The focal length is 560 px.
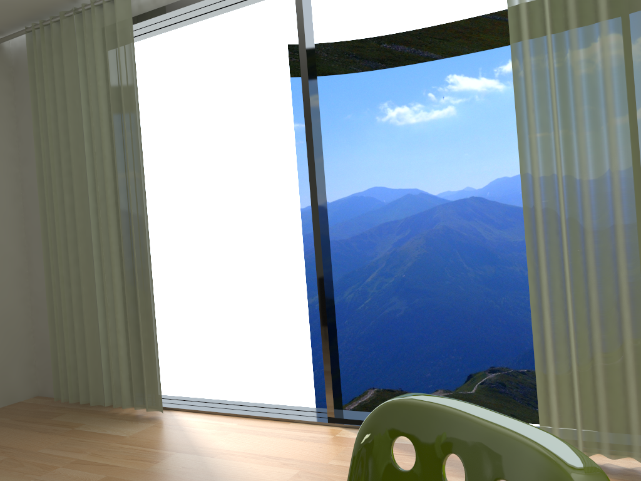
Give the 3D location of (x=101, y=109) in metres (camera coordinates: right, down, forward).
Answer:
(-1.37, -0.82, 3.47)

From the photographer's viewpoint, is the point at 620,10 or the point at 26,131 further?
the point at 26,131

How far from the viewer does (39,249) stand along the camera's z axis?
13.2 ft

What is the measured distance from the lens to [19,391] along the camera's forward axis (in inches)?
157

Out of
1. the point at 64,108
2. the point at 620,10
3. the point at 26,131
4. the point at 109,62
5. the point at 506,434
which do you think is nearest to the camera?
the point at 506,434

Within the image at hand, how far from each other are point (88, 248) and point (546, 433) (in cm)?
347

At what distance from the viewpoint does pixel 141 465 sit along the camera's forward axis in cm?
260

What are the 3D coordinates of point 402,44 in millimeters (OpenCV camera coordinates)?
(1318, -3167, 8960)

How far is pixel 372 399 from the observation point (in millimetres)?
9165

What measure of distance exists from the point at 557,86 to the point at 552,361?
1.13 metres

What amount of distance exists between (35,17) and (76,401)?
8.55ft

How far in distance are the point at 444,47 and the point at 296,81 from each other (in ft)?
7.94

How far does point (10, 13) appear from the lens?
144 inches

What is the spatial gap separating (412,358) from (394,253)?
5.66 ft

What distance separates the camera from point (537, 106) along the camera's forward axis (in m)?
2.29

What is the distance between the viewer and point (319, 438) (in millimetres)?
2772

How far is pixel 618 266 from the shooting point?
7.22ft

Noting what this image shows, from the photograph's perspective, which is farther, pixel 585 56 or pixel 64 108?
pixel 64 108

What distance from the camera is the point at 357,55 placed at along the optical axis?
9.13 metres

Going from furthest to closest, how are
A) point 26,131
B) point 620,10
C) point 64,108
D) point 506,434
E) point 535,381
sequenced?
point 535,381
point 26,131
point 64,108
point 620,10
point 506,434

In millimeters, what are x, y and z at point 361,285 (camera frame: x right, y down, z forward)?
(677, 749, 9164)

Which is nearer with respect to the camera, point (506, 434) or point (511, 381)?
point (506, 434)

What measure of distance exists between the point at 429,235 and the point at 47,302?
627cm
